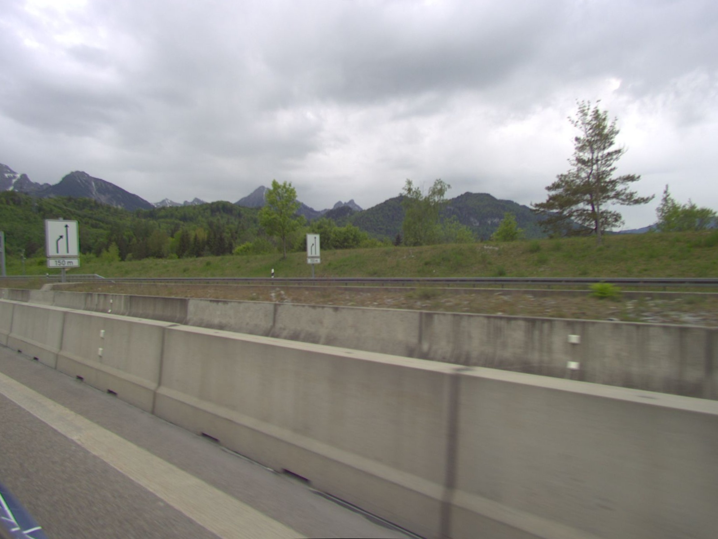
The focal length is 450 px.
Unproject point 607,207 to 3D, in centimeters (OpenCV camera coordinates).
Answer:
(1636, -399, 2980)

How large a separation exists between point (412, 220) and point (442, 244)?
588 centimetres

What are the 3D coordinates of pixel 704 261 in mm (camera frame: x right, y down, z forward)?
(15379, -347, 20250)

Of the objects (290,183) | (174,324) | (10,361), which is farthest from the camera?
(290,183)

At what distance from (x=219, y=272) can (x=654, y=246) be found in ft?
117

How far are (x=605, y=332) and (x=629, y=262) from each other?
64.8ft

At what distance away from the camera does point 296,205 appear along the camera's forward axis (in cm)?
4083

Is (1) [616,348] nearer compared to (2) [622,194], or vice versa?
(1) [616,348]

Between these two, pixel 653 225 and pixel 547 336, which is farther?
pixel 653 225

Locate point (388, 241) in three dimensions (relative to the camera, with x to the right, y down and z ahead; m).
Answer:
(2.67, -2.45, 40.77)

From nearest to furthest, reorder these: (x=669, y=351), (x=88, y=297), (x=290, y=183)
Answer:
(x=669, y=351) < (x=88, y=297) < (x=290, y=183)

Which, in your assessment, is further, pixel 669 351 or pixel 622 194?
pixel 622 194

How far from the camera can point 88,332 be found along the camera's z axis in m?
6.21

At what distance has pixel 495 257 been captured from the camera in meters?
27.6

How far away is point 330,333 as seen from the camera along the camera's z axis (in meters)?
8.07

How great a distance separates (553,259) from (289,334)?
2030cm

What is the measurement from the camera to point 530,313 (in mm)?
6263

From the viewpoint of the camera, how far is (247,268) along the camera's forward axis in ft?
140

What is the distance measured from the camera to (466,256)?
2875 cm

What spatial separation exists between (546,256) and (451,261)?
5.75 metres

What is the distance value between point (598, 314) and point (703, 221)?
26148 mm

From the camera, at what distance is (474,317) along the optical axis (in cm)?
636

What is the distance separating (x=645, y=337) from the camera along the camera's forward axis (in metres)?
5.09
